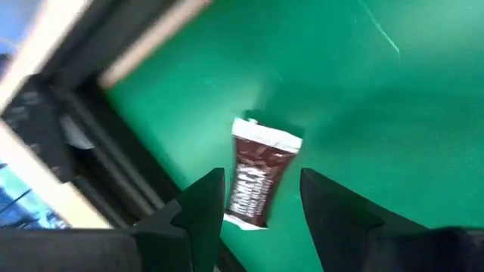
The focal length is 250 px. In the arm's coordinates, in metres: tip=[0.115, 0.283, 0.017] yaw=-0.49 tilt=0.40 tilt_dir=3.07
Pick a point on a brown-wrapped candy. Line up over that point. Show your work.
Brown-wrapped candy: pixel (257, 175)
Spot straight below the gripper: (274, 163)
Error right in the picture ≈ -0.008 m
Error up in the picture ≈ -0.010 m
Picture right, in the arm's axes = (cos(yaw), sin(yaw)) = (cos(-0.49), sin(-0.49)) = (0.882, -0.471)
Picture up, in the arm's axes = (-sin(yaw), cos(yaw)) = (0.471, 0.882)
Move = error right × picture right + error up × picture up = -0.008 × (0.882, -0.471) + (-0.010) × (0.471, 0.882) = (-0.012, -0.005) m
New position = tip + move = (0.115, 0.283) + (-0.012, -0.005) = (0.103, 0.278) m
Distance to move = √((-0.012)² + (-0.005)²) = 0.013 m
Already lined up (within 0.02 m)? 0.013 < 0.02, so yes
